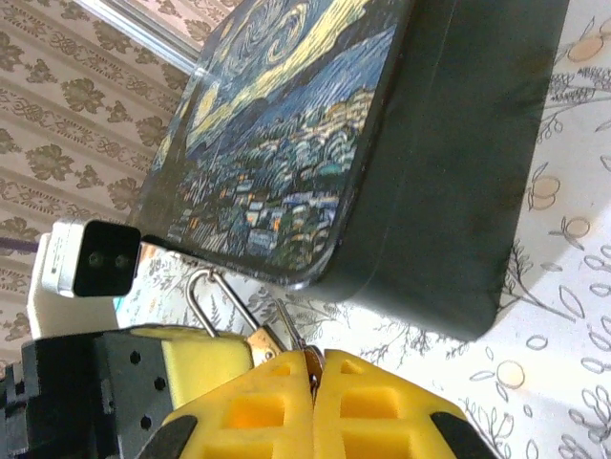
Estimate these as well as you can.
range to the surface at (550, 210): 13.5 centimeters
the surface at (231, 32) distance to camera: 23.5 centimeters
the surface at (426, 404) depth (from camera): 6.6 centimeters
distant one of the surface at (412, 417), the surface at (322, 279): the surface at (322, 279)
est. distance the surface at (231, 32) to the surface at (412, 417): 24.2 centimeters
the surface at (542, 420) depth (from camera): 11.4 centimeters
